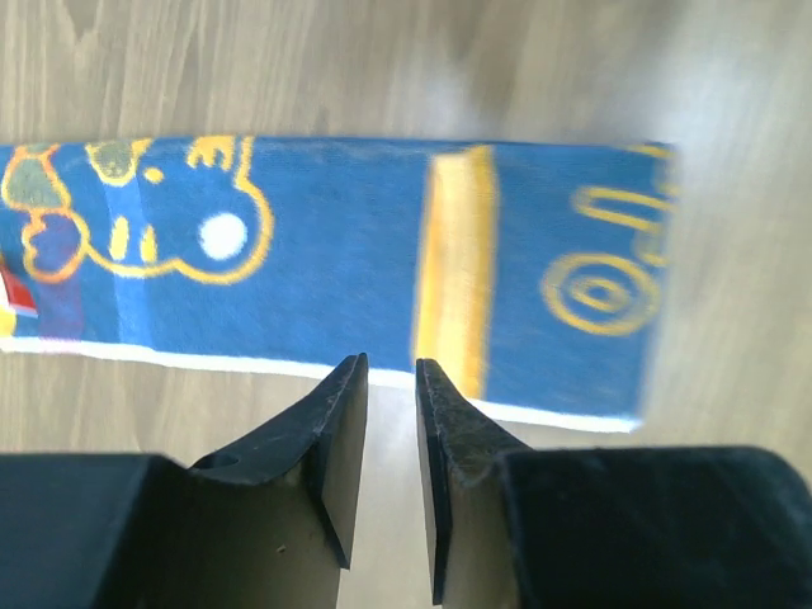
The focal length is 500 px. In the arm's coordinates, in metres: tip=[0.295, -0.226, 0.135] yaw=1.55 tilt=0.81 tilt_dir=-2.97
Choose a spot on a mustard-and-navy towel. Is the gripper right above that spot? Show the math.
Mustard-and-navy towel: at (505, 263)
Going straight down, the gripper lands at: (440, 323)
Offset right in the picture ≈ 0.032 m
Offset up in the picture ≈ 0.030 m
Picture right, in the arm's axes = (cos(yaw), sin(yaw)) = (cos(1.55), sin(1.55)) = (0.021, 1.000)
Picture up, in the arm's axes = (-sin(yaw), cos(yaw)) = (-1.000, 0.021)
Move = offset right × picture right + offset up × picture up = 0.032 × (0.021, 1.000) + 0.030 × (-1.000, 0.021) = (-0.029, 0.033) m
Target = tip + move = (0.295, -0.226) + (-0.029, 0.033) = (0.266, -0.193) m
Length of the move = √((-0.029)² + 0.033²) = 0.044 m
Lined up (within 0.02 m)? 0.044 ≥ 0.02, so no
